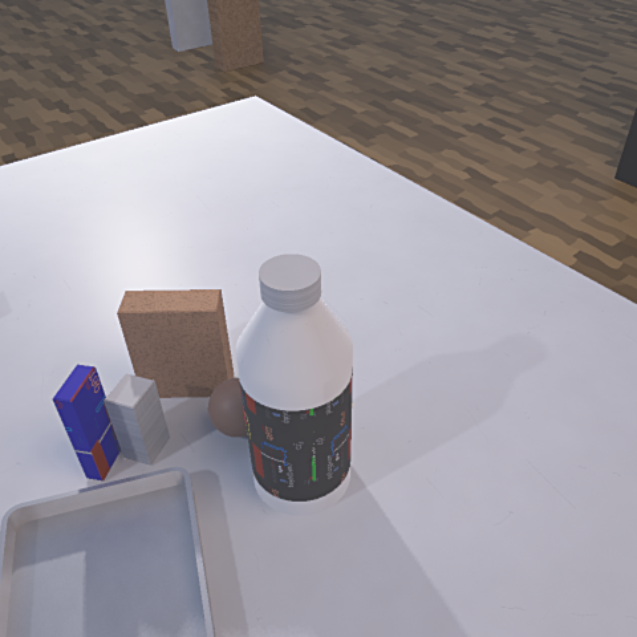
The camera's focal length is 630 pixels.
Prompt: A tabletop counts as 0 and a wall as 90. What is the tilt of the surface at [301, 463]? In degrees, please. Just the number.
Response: 90

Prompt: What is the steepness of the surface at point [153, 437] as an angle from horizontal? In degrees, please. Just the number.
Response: 90

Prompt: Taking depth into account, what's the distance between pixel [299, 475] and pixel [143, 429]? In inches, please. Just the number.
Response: 4

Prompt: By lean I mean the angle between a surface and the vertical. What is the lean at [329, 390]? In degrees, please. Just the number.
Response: 0

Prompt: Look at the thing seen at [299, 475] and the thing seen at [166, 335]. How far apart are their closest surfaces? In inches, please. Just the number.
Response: 2

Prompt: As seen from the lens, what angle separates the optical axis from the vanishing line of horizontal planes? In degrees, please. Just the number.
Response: 40

